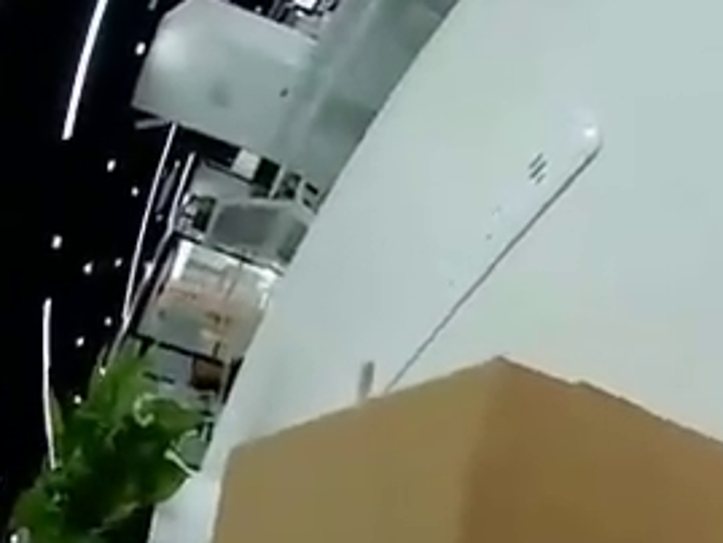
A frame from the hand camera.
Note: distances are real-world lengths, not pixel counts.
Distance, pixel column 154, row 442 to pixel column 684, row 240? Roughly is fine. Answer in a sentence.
Going straight from pixel column 154, row 442 to pixel column 684, row 240 covers 68 cm.
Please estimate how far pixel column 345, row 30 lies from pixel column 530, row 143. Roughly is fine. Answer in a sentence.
The distance separating pixel column 345, row 30 and pixel column 530, row 143 is roughly 65 cm.
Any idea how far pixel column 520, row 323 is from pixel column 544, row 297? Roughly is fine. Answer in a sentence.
A string stretched from pixel column 520, row 323 to pixel column 544, row 297 would measure 2 cm.
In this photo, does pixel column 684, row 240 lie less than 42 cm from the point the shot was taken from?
Yes.
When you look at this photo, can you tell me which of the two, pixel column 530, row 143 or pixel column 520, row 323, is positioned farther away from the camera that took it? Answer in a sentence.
Looking at pixel column 530, row 143 and pixel column 520, row 323, the one further back is pixel column 530, row 143.
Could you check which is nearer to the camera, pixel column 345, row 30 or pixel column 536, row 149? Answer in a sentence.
Comparing pixel column 345, row 30 with pixel column 536, row 149, the nearer to the camera is pixel column 536, row 149.
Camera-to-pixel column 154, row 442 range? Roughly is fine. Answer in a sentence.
The range from the camera to pixel column 154, row 442 is 69 cm.
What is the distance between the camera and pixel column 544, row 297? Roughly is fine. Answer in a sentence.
The camera is separated from pixel column 544, row 297 by 26 cm.
